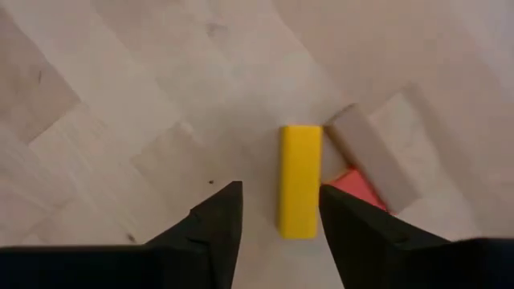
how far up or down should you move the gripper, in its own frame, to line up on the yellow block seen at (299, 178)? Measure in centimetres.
down: 2.1

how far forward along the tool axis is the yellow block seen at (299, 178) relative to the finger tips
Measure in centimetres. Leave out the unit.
5.1

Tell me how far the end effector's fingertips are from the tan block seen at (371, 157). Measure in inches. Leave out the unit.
3.2

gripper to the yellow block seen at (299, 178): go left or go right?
right

